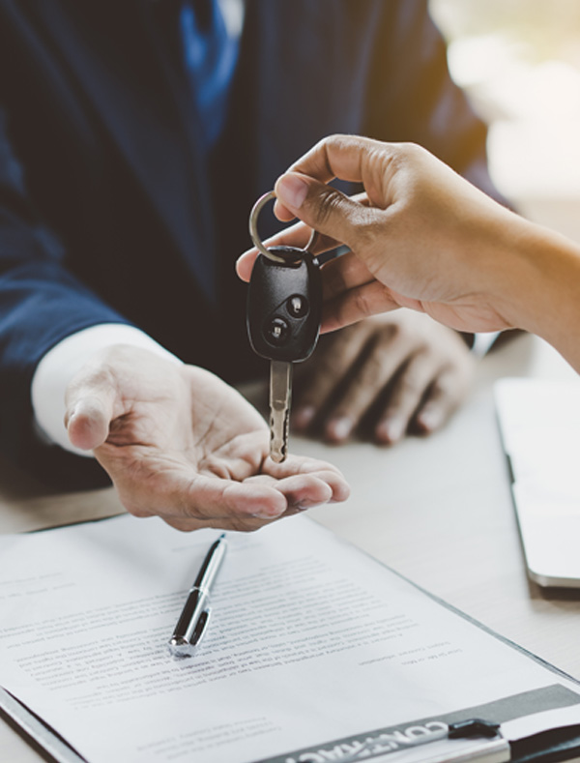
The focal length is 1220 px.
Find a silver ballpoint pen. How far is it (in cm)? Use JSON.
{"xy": [197, 603], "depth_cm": 58.0}
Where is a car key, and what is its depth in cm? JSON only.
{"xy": [281, 323], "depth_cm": 61.8}
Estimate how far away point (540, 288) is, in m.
0.568
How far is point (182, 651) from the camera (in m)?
0.552
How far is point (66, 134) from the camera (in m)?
0.926
